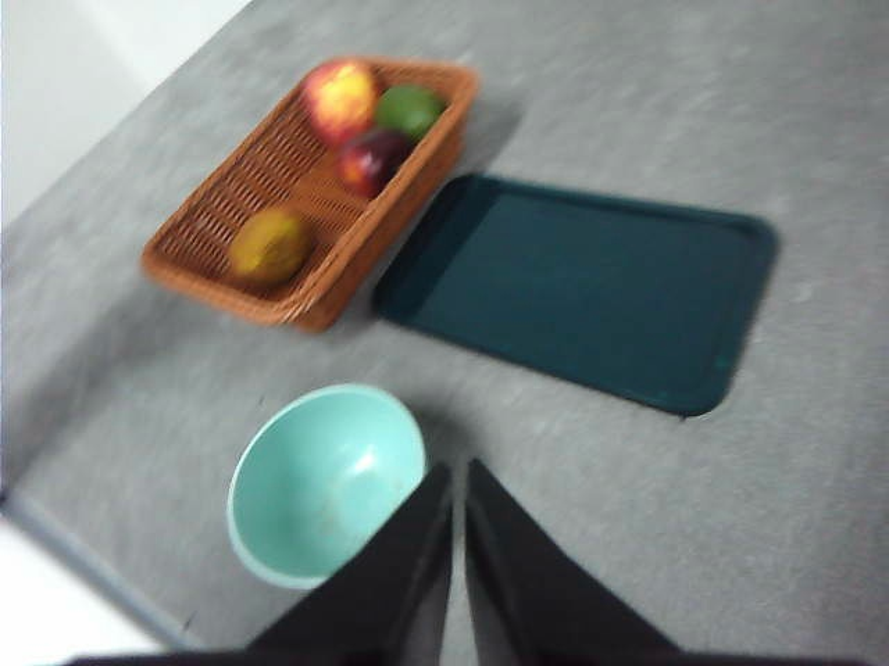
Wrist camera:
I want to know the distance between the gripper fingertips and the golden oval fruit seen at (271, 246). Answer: 41.6 centimetres
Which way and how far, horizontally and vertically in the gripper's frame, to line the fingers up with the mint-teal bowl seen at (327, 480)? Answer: 8.5 centimetres left; 17.0 centimetres down
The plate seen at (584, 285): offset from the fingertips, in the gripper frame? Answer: 9.2 centimetres right; 6.0 centimetres down; 32.8 centimetres forward
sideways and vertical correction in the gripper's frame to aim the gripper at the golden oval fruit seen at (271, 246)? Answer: 14.7 centimetres left; 4.5 centimetres down
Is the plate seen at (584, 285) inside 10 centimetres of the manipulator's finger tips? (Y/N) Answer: N
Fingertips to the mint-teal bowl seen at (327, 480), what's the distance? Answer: 31.1 centimetres
